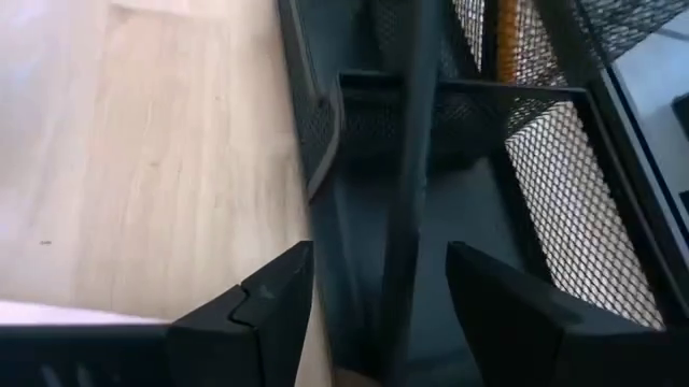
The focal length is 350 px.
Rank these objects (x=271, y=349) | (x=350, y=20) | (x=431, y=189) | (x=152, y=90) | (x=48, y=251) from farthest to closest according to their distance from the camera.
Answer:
(x=350, y=20) > (x=431, y=189) > (x=152, y=90) > (x=48, y=251) > (x=271, y=349)

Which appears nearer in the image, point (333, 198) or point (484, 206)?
point (333, 198)

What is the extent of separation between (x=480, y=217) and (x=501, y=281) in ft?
0.297

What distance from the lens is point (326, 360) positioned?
4.75 inches

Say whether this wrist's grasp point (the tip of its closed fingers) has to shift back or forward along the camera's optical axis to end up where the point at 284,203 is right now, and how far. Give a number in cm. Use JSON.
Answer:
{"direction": "forward", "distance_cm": 2.8}

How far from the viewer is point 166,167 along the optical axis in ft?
0.420

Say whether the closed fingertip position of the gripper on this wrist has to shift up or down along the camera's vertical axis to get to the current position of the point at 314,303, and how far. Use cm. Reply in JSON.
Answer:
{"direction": "down", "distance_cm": 2.1}

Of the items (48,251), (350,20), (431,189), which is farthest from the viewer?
(350,20)

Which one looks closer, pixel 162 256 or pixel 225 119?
pixel 162 256

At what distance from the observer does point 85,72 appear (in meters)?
0.131

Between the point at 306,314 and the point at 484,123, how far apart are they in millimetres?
108

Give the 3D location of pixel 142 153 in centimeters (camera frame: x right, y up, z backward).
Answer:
(-7.5, 1.6, -12.7)

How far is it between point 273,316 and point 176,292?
0.064 meters

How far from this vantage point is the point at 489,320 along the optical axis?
80 millimetres

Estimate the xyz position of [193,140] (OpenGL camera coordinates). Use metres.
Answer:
(-0.060, 0.022, -0.135)

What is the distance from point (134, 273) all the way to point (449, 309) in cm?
11.5

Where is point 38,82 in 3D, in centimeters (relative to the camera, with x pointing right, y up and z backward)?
(-11.2, 4.1, -12.5)

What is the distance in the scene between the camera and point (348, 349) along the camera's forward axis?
120 mm

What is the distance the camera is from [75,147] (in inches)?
4.75

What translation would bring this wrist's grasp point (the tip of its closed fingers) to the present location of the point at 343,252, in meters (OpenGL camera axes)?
(-0.011, -0.003, -0.024)

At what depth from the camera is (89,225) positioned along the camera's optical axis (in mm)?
114

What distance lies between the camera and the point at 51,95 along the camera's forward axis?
4.90 inches

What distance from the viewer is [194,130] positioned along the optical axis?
5.37 inches

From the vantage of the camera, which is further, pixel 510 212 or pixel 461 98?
pixel 510 212

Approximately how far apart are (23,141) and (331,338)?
0.124 metres

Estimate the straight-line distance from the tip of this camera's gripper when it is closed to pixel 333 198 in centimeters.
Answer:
3.8

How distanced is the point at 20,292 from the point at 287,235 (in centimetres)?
8.1
